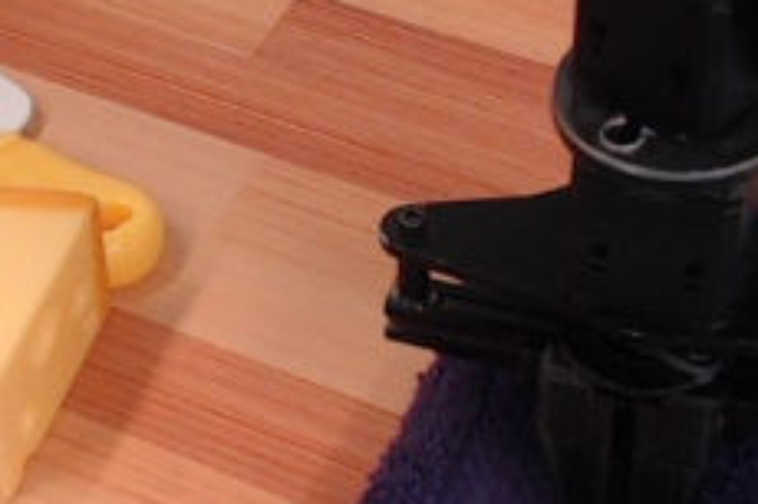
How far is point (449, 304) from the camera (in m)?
0.383
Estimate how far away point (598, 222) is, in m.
0.339
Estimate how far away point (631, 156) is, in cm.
31.7
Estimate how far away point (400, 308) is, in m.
0.383
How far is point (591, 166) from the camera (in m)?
0.323
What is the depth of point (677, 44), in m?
0.306
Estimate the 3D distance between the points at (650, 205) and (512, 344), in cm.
5.5
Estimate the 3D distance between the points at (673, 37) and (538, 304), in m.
0.070
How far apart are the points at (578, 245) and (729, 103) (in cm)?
4.5
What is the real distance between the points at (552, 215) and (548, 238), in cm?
0.6
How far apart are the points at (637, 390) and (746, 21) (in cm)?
9.6
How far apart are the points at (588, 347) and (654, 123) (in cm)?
6.6
